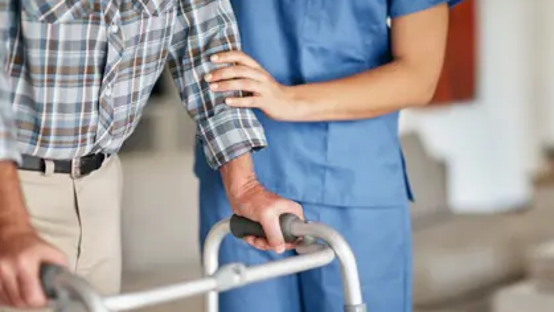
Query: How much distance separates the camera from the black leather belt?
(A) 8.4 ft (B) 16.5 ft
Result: A
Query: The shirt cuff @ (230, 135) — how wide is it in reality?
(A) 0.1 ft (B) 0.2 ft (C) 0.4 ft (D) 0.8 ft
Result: C
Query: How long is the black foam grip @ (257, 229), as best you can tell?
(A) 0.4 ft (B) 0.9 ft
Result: A
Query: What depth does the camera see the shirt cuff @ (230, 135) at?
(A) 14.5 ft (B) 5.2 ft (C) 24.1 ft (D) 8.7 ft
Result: D
